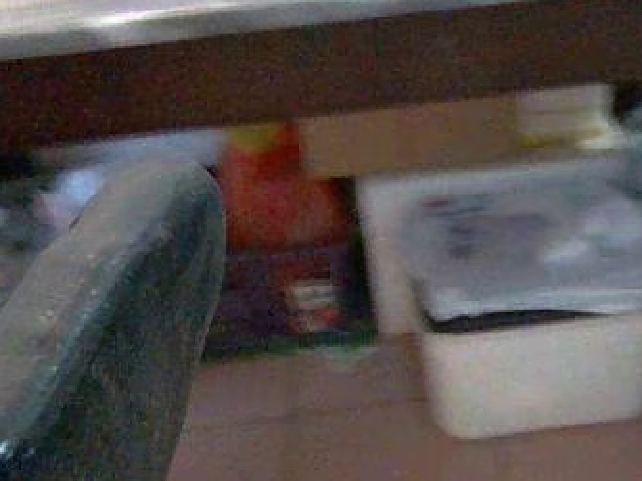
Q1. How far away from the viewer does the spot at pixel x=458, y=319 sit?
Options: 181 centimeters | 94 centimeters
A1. 94 centimeters

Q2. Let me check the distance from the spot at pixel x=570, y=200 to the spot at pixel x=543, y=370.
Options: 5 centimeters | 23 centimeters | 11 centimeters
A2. 23 centimeters

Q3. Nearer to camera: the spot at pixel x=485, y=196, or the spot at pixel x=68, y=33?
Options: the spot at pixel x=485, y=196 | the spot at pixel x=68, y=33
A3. the spot at pixel x=68, y=33

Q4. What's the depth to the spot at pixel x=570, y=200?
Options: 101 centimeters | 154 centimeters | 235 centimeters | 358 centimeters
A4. 101 centimeters

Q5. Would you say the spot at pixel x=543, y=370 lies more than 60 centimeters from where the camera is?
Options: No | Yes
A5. Yes

